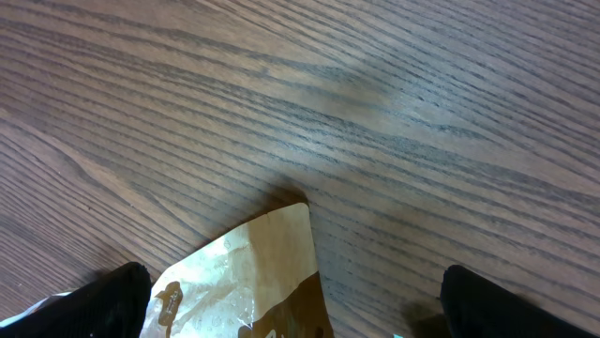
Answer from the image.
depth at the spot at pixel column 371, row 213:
17 cm
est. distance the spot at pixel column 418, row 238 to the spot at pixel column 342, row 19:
13 cm
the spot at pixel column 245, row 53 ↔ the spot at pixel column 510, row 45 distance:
14 cm
